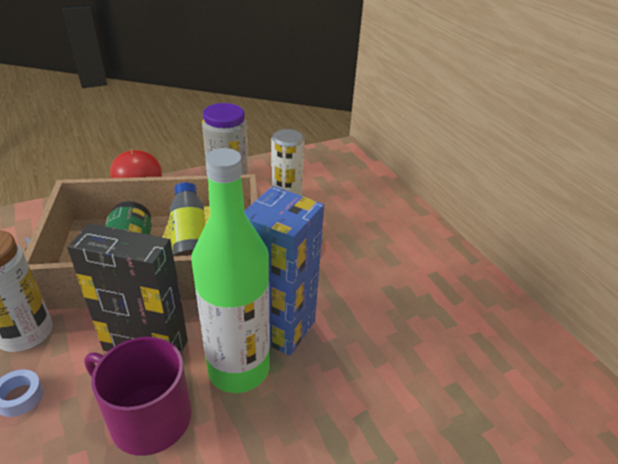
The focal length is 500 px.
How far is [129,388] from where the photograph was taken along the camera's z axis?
58.4 cm

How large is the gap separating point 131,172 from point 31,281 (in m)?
0.28

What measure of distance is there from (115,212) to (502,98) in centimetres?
58.5

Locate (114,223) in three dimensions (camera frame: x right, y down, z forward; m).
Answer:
(-0.277, -0.013, 0.734)

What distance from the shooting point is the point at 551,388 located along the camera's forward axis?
2.027 ft

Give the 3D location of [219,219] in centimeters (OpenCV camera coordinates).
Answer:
(-8.2, -1.1, 46.4)

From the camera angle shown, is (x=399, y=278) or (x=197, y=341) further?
(x=399, y=278)

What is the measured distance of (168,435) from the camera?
1.755ft

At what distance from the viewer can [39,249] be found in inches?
27.11

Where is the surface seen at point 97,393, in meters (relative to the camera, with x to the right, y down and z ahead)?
(-0.203, 0.156, 0.497)

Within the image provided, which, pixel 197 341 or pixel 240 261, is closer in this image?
pixel 240 261

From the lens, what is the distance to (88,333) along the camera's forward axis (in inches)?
26.05

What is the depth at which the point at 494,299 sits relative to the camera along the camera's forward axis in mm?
735

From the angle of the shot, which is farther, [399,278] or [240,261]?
[399,278]

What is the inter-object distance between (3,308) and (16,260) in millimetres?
60

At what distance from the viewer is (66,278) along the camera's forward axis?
25.94 inches

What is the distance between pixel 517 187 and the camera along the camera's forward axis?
710 mm

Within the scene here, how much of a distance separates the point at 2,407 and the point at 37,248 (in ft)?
0.69

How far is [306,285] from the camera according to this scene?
0.60m

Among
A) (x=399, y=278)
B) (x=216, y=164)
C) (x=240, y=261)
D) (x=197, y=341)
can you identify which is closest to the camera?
(x=216, y=164)

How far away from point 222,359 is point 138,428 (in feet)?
0.35

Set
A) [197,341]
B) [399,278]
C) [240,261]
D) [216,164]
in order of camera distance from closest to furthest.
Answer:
[216,164], [240,261], [197,341], [399,278]

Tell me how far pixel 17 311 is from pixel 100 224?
254 millimetres
